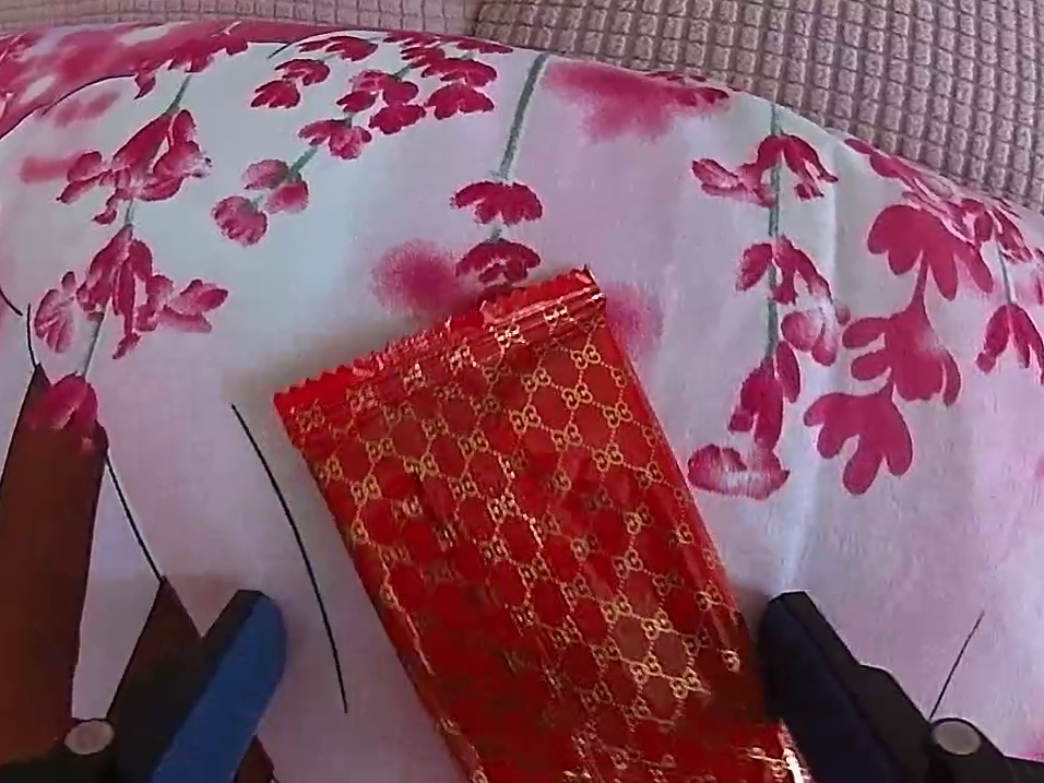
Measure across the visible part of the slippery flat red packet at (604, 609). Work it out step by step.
True span ≈ 5.4 cm
Endpoints: (420, 699), (716, 555)
Span in the image = sqrt((716 - 420)^2 + (699 - 555)^2) = 329 px
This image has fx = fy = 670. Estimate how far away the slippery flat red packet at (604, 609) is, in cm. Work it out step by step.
Depth = focal length * true span / span in the image = 670 * 5.4 / 329 = 11.0 cm
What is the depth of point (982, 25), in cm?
13.0
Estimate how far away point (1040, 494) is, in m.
0.113
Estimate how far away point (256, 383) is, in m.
0.120
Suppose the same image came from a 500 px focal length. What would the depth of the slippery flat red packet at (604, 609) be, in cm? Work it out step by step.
Depth = focal length * true span / span in the image = 500 * 5.4 / 329 = 8.2 cm
